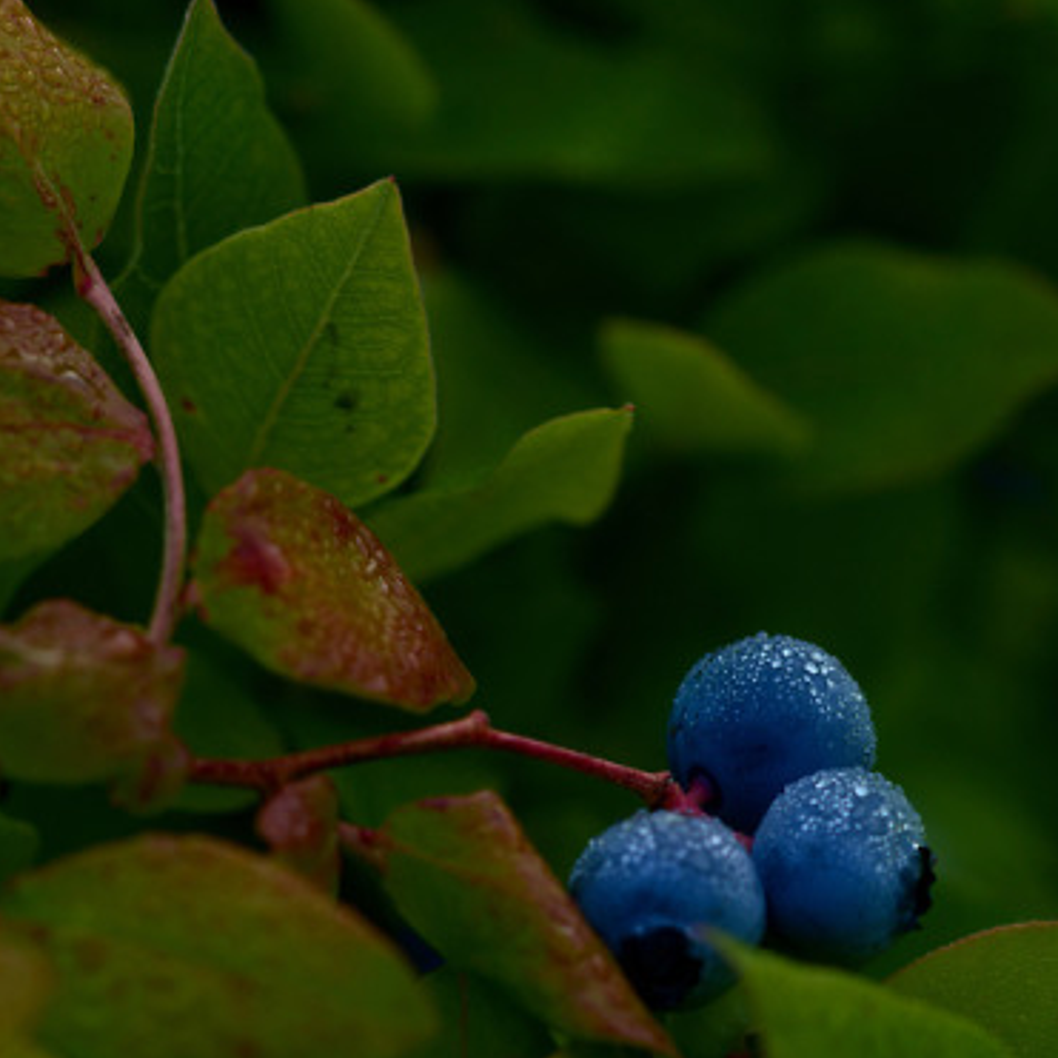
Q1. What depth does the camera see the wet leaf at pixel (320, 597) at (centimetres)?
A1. The wet leaf at pixel (320, 597) sits about 12 cm away.

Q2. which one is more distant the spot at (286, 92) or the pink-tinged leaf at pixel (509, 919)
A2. The spot at (286, 92), by depth.

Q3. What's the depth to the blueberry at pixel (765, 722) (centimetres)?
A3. 14 cm from the camera.

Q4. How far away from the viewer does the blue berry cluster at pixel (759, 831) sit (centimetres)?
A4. Around 13 cm.

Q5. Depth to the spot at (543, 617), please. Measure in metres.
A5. The depth is 0.19 m.

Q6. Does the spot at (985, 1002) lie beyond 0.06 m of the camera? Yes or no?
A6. Yes

